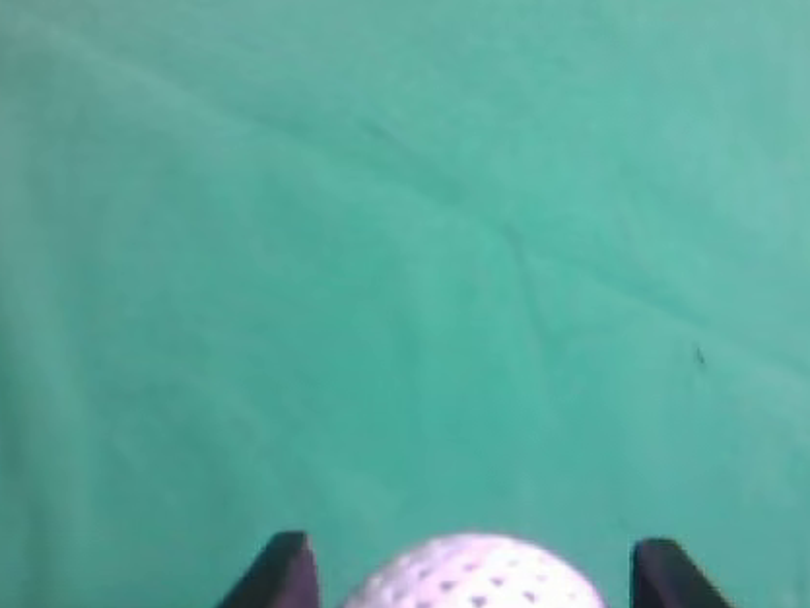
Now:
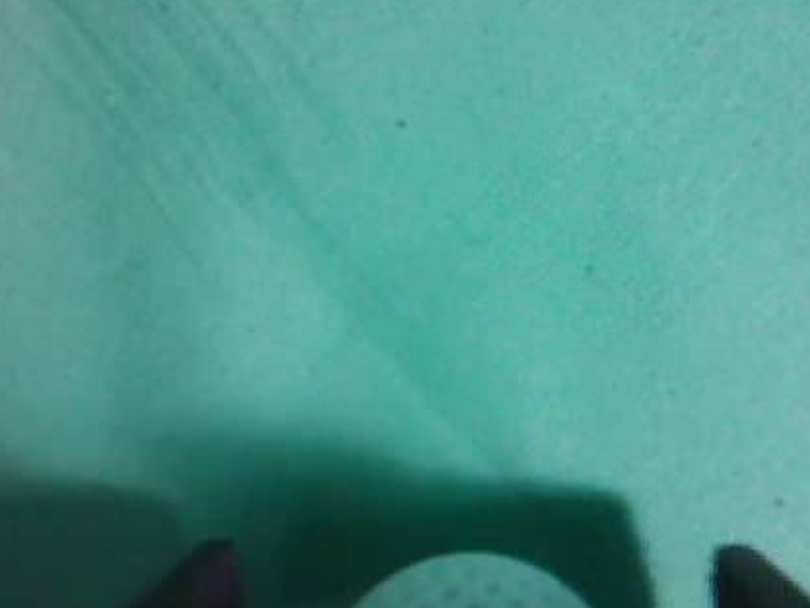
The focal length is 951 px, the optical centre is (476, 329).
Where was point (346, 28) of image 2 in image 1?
out of view
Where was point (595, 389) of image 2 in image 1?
out of view
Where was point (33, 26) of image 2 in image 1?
out of view
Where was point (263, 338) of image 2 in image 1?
out of view
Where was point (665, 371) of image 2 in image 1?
out of view
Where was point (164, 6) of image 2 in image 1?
out of view
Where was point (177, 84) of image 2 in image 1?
out of view
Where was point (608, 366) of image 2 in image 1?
out of view
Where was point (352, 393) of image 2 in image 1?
out of view
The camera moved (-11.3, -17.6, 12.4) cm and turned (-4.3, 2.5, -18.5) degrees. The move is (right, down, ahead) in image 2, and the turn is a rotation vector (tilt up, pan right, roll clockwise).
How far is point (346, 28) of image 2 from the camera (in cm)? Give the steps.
In image 1: out of view, so can't triangulate
Depth ~ 15.2 cm
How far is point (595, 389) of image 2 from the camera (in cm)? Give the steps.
In image 1: out of view, so can't triangulate
Depth ~ 15.2 cm
